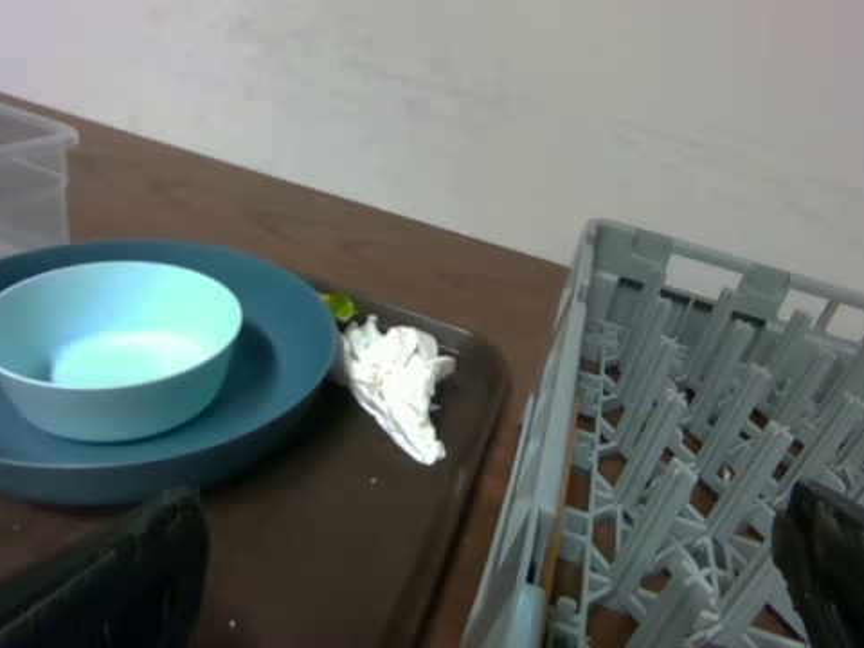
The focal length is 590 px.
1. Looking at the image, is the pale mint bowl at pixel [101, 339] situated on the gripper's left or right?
Left
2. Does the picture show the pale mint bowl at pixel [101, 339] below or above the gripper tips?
Above
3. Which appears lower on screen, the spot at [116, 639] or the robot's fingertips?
The spot at [116, 639]
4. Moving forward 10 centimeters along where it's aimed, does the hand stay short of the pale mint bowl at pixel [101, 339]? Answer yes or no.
Yes
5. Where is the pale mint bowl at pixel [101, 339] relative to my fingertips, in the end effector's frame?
22.5 centimeters to the left, then 8.0 centimeters down, then 23.2 centimeters forward
